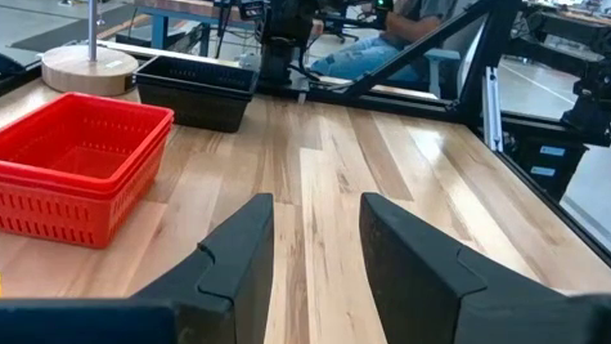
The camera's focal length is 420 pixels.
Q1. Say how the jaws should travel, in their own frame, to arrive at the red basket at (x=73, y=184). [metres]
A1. 0.160 m to the left, 0.074 m down, 0.169 m forward

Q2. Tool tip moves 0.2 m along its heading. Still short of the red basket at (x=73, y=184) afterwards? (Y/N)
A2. N

